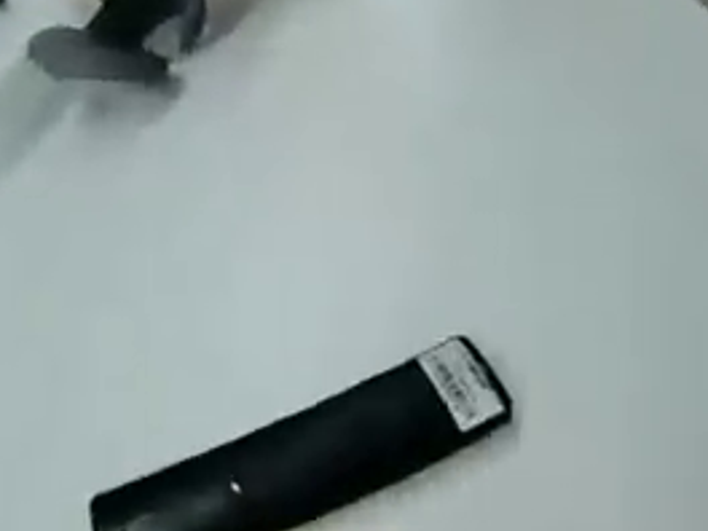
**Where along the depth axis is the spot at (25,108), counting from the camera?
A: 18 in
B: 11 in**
A: 18 in

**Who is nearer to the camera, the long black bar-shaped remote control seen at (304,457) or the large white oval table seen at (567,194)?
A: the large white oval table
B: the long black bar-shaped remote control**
B: the long black bar-shaped remote control

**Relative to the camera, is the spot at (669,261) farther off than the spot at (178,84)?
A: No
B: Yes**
A: No

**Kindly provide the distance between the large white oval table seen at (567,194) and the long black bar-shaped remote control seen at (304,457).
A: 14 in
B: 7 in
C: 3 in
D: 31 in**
B: 7 in

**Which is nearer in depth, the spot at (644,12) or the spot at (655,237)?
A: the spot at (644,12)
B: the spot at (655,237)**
B: the spot at (655,237)

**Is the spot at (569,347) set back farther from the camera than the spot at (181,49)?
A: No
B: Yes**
A: No

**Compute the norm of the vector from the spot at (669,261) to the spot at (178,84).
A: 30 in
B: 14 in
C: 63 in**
B: 14 in

